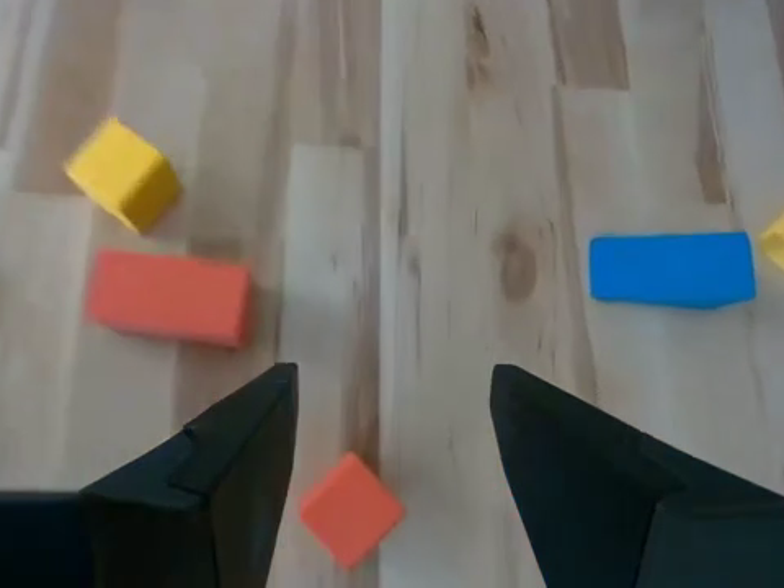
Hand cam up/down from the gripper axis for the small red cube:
down
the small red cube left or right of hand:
left
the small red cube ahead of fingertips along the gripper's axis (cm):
5.9
